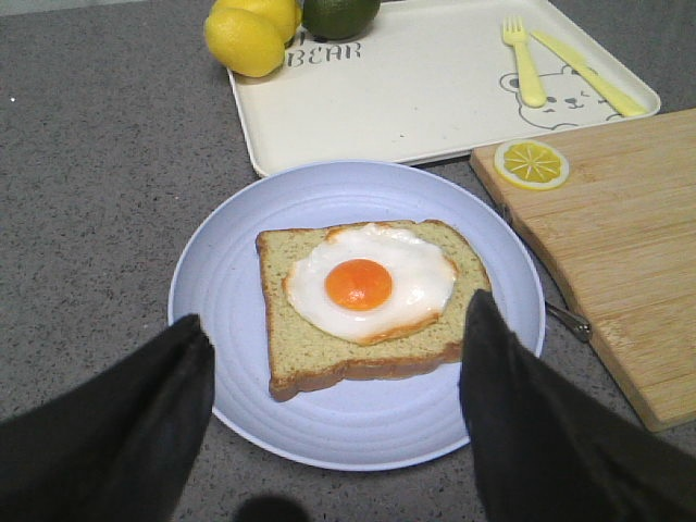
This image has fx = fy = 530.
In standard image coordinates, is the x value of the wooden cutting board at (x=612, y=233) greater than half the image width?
yes
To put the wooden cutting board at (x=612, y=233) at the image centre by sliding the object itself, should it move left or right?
left
